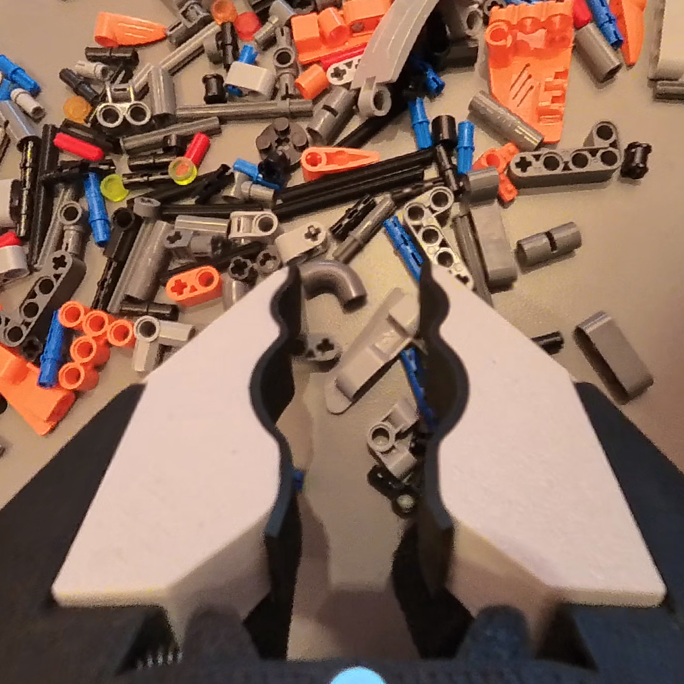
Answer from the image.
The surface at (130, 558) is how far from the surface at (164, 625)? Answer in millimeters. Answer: That's roughly 9 millimetres.
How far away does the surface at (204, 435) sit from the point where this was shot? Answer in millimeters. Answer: The camera is 84 millimetres from the surface at (204, 435).
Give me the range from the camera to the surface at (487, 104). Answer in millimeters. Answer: Somewhere near 157 millimetres.
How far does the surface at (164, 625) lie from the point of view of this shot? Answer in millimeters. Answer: Close to 65 millimetres.
